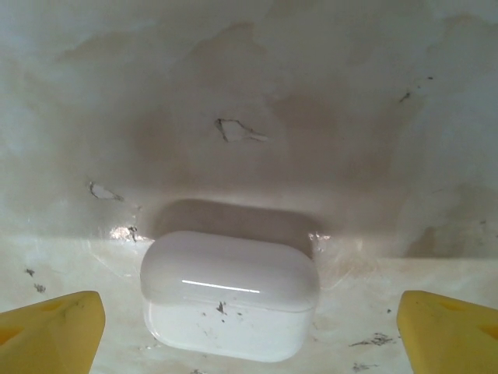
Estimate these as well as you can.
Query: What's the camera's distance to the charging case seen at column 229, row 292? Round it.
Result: 10 cm
